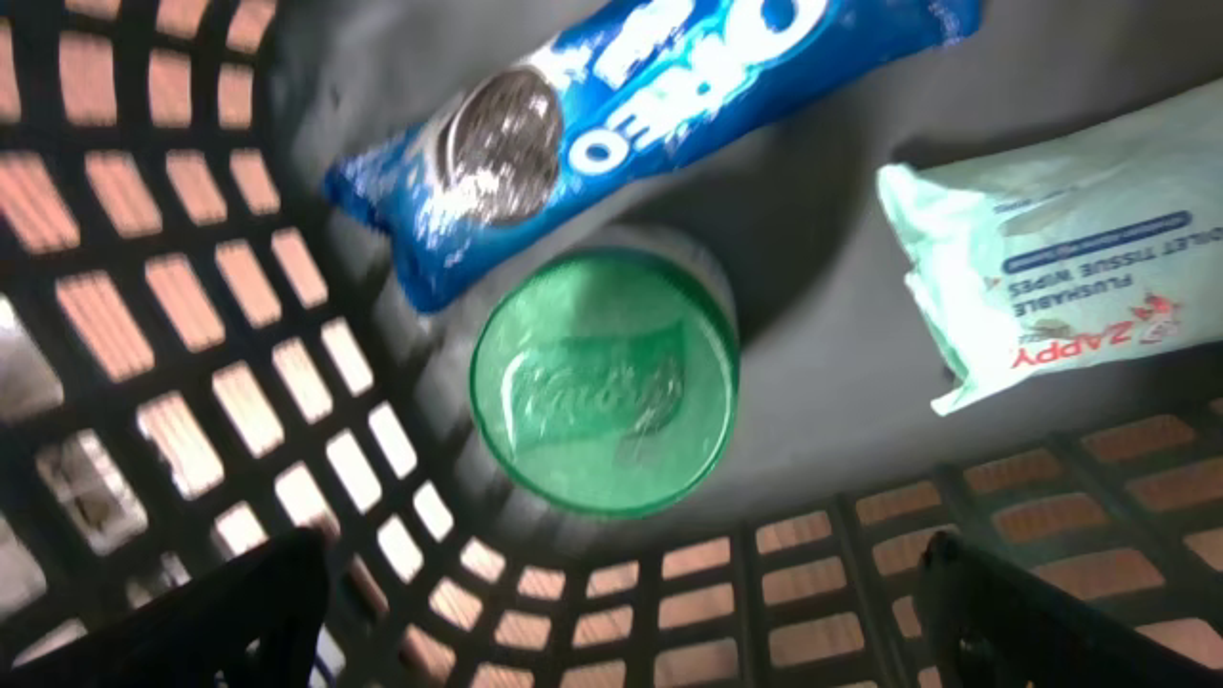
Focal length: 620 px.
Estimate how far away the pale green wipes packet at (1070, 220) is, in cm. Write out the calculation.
Real size ≈ 6.7 cm
Opposite edges: (1051, 142), (1107, 361)
Size in pixels = √((1107 - 1051)² + (361 - 142)²) = 226 px
Depth = focal length · real size / size in pixels = 620 · 6.7 / 226 = 18.4 cm
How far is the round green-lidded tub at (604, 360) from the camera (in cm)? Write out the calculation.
Real size ≈ 6.4 cm
Opposite edges: (471, 372), (736, 372)
Size in pixels = 736 - 471 = 265 px
Depth = focal length · real size / size in pixels = 620 · 6.4 / 265 = 15.0 cm
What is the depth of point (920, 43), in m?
0.176
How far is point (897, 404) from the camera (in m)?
0.216
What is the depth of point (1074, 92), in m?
0.184
